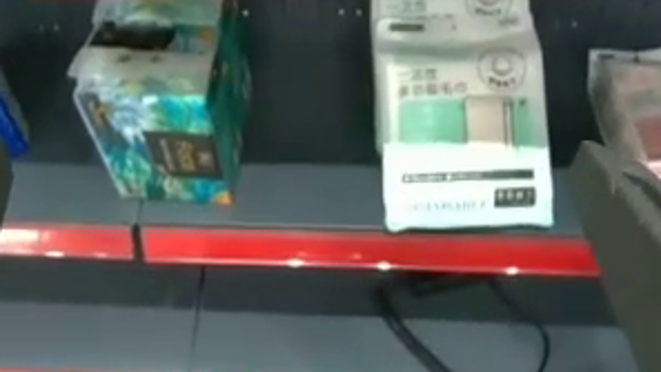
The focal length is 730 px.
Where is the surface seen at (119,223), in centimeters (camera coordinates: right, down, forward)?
(-23.4, 4.2, 78.3)

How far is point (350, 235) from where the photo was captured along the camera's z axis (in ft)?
2.59

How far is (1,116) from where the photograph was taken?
2.547ft

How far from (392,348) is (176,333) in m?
0.32

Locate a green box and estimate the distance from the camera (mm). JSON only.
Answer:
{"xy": [163, 96], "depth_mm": 659}

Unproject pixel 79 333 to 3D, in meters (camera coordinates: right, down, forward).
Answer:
(-0.375, 0.219, 1.046)

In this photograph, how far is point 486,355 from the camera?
43.60 inches

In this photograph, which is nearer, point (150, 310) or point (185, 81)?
point (185, 81)

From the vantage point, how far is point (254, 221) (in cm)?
79.1

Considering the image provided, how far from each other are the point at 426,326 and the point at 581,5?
0.50m

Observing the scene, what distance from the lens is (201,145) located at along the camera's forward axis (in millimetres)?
716

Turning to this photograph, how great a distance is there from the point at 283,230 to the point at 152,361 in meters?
0.38

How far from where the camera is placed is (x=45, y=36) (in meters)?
0.90

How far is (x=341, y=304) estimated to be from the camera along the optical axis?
112.0cm

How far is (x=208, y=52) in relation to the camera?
68.4 cm

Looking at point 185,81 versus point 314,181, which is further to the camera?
point 314,181

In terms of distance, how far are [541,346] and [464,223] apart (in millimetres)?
428

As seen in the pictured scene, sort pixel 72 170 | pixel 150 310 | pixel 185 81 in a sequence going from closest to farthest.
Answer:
pixel 185 81, pixel 72 170, pixel 150 310
